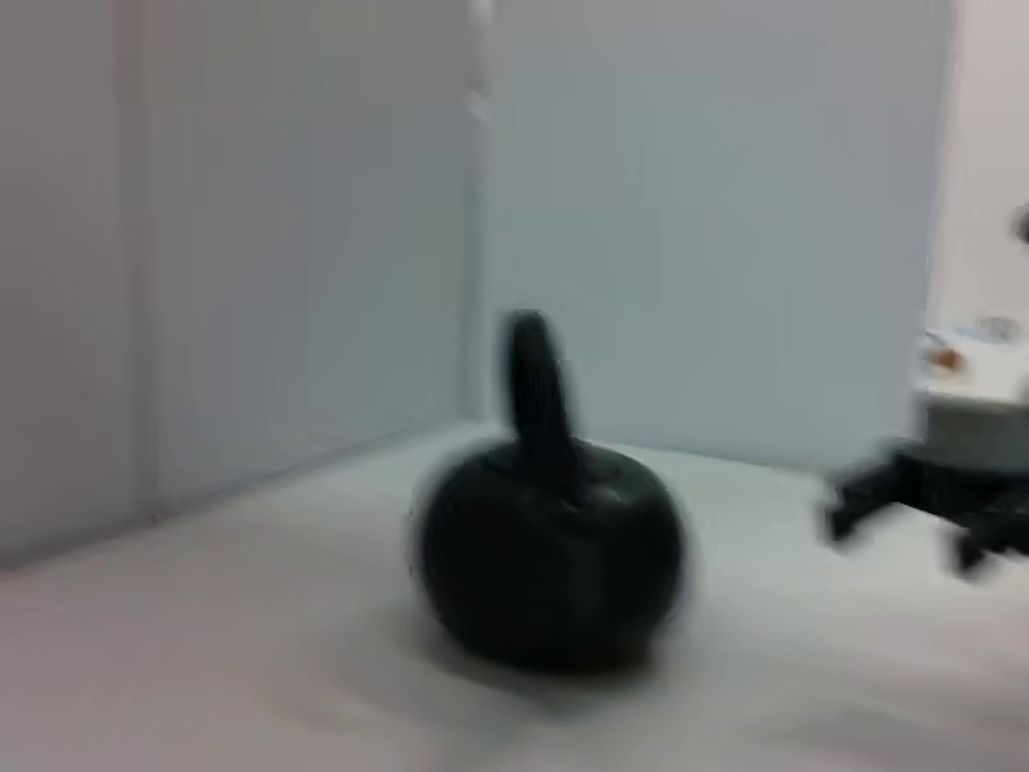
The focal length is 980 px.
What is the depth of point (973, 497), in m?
0.404
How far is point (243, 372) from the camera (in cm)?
67.2
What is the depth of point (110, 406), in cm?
57.7
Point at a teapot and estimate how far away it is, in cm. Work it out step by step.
Location: (550, 555)
Edge pixels: (460, 461), (681, 568)
Size in the image = √((681 − 460)² + (568 − 461)²) = 246 px
Real size ≈ 11.2 cm
Depth = focal length × real size / size in the image = 980 × 11.2 / 246 = 44.6 cm
